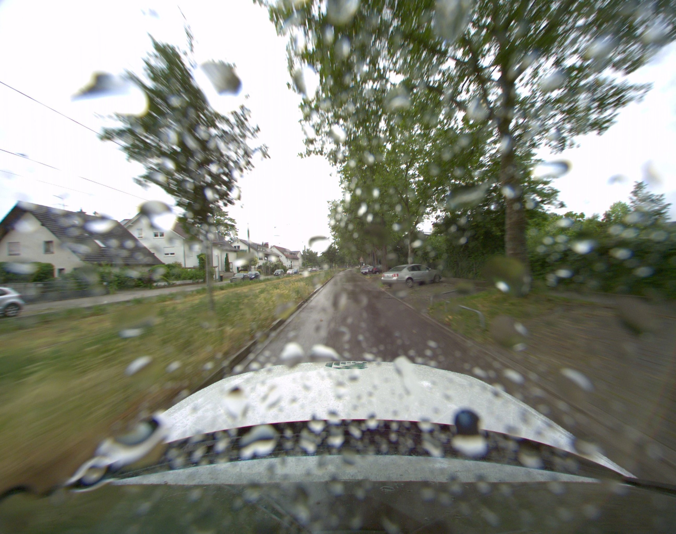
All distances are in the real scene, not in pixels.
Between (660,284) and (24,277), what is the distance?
1528 inches

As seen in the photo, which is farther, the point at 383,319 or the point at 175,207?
the point at 383,319

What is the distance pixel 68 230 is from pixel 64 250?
2.45 m

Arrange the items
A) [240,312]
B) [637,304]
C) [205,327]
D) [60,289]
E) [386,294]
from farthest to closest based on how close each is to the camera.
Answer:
[60,289], [386,294], [637,304], [240,312], [205,327]

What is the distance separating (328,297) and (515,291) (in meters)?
7.95

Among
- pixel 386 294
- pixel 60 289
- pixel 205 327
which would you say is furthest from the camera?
pixel 60 289

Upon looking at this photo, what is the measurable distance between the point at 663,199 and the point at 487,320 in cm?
2383

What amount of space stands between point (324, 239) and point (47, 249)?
34885mm

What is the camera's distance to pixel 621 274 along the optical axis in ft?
27.2

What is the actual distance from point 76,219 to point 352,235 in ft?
121

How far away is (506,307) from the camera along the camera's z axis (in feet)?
22.7

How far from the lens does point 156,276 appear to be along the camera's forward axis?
27.4 metres

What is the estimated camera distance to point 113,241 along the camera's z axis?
2993cm

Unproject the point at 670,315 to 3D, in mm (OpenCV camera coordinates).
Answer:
(6914, 1040, 5328)

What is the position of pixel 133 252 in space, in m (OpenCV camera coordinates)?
(-25.82, -1.63, 31.16)

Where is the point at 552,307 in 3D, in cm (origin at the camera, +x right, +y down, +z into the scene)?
(579, 113, 698)

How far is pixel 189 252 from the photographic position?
4082cm

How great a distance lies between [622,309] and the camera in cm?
614

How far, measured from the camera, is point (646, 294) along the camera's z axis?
7.67 meters

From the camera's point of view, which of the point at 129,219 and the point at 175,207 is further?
the point at 129,219

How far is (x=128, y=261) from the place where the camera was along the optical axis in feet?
94.9

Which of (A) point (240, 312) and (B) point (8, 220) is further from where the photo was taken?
(B) point (8, 220)

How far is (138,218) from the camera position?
3905cm
